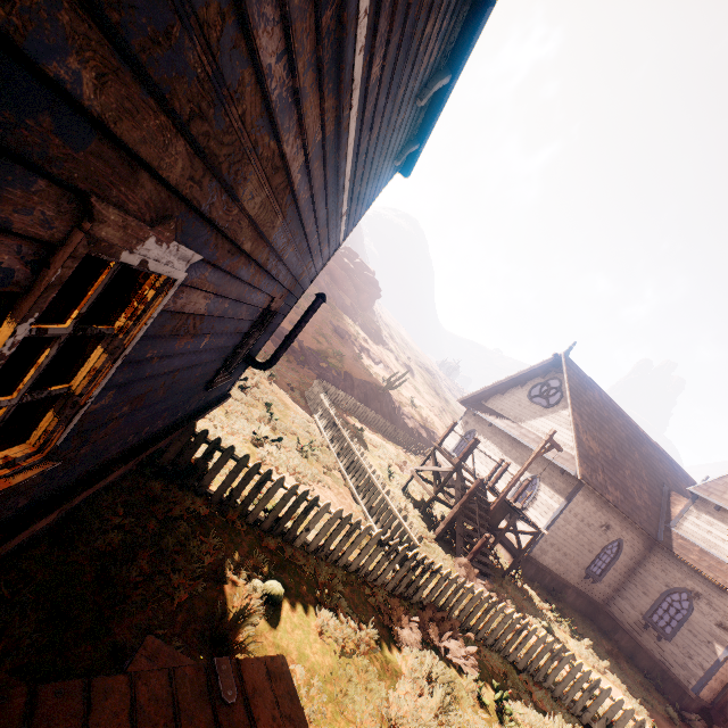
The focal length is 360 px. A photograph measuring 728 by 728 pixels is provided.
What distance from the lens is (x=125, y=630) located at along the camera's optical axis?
3.57 m

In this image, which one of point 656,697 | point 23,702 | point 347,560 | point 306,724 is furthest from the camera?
point 656,697

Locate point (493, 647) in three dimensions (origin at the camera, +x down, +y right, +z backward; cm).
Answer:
(643, 292, -824)

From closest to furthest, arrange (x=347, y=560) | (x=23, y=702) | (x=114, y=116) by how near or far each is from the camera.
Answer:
(x=114, y=116) → (x=23, y=702) → (x=347, y=560)

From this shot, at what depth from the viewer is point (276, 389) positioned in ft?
51.5

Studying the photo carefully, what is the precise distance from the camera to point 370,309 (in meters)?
60.1

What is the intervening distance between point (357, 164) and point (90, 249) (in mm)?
3619

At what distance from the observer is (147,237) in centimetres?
167

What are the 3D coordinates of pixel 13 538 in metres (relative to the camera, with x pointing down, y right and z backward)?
(1.19, -2.39, -2.48)

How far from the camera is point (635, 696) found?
474 inches

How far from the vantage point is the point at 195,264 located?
7.77ft

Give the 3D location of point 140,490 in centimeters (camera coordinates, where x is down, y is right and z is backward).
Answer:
(181, -320, -521)

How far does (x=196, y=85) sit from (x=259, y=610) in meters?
5.65

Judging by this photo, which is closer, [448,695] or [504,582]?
[448,695]

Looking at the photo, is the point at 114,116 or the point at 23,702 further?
the point at 23,702

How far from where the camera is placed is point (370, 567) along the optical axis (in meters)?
7.80

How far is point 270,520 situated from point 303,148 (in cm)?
581

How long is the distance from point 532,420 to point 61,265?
853 inches

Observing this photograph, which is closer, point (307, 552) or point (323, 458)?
point (307, 552)

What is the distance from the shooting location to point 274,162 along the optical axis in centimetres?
239

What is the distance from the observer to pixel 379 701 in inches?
195

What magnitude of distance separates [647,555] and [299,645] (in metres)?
19.8

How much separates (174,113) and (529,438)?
20660 millimetres
